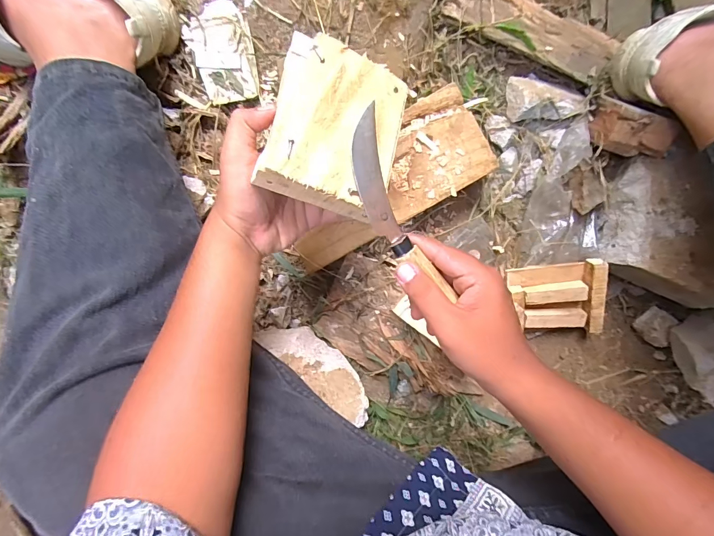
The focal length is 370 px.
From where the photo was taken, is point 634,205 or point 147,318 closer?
point 147,318

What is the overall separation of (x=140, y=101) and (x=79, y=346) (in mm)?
268

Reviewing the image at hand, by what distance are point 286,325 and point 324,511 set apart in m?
0.26

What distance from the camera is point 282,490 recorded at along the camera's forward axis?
0.976 feet

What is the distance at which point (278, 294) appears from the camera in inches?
20.92

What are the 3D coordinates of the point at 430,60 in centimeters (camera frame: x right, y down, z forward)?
(9.7, -27.5, 49.5)

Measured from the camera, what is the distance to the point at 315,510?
30.0cm

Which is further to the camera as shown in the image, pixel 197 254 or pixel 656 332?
pixel 656 332

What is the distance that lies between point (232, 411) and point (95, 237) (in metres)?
0.20

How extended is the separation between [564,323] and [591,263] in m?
0.09

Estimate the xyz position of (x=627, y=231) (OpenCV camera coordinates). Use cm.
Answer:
(34.0, -4.5, 46.9)

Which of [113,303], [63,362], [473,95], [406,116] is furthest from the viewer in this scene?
[473,95]

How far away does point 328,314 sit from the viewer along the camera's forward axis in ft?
1.68

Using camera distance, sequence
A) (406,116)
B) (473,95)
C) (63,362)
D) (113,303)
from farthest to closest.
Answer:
1. (473,95)
2. (406,116)
3. (113,303)
4. (63,362)

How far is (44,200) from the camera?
32.6 cm

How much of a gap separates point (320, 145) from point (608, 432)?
11.51 inches

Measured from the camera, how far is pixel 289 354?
17.67 inches

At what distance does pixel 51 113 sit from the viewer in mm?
349

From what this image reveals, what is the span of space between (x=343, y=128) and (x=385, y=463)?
0.961 feet

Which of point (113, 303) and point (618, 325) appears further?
point (618, 325)

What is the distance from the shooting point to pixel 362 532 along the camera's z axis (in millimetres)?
304

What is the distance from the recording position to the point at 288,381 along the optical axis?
36.6 cm

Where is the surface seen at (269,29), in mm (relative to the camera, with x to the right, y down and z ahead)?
(-111, -304, 476)
